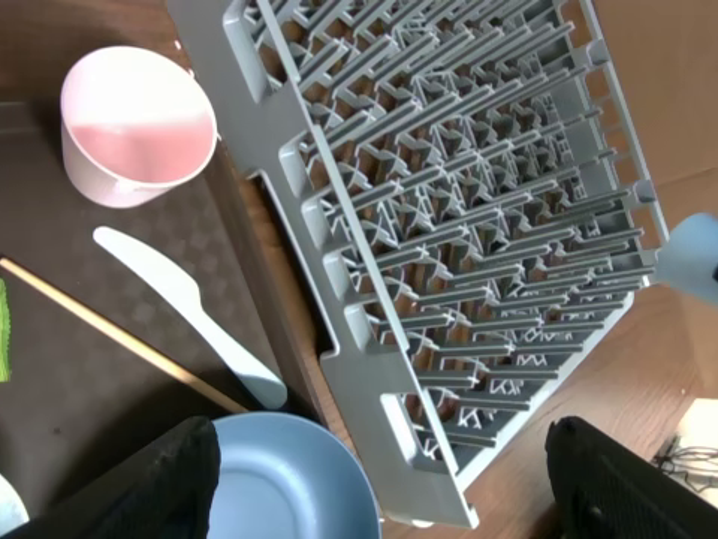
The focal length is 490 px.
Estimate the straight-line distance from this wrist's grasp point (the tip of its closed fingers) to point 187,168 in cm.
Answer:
23.0

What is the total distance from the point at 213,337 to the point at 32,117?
6.87 inches

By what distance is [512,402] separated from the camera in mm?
442

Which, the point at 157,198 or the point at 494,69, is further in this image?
the point at 494,69

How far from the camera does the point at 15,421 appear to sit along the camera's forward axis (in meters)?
0.276

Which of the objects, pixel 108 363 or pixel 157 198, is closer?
pixel 108 363

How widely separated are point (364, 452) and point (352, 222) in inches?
7.68

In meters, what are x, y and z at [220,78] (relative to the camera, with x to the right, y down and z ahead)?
(-0.099, -0.137, 0.354)

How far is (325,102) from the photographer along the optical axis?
1.409 ft

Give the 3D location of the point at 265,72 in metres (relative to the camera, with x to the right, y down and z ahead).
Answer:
(-0.064, -0.135, 0.337)

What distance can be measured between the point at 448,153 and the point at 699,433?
9.433 feet

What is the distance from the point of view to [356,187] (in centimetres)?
43.6

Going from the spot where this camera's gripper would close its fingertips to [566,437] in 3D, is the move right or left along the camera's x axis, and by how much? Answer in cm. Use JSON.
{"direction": "right", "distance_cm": 3.5}

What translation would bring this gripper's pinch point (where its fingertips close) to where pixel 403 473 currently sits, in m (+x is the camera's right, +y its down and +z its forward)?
(0.029, 0.122, 0.272)

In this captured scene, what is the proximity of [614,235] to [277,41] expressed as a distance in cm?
51.9

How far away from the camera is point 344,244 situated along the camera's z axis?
0.331 m

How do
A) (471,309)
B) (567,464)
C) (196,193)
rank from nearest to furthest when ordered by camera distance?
1. (567,464)
2. (196,193)
3. (471,309)

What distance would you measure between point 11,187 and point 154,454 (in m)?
0.285

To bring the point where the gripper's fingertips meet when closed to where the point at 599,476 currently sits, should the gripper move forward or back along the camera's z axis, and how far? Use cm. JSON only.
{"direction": "back", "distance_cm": 2.1}

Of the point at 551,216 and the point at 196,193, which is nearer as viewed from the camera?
the point at 196,193

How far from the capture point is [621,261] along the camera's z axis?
2.105ft

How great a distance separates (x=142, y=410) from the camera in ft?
1.027

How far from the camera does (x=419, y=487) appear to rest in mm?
359

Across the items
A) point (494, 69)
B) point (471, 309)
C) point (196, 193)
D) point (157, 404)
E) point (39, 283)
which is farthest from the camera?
point (494, 69)

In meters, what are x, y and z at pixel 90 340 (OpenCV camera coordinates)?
(-0.162, 0.043, 0.303)

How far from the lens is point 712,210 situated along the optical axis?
2.518 feet

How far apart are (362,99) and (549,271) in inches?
12.06
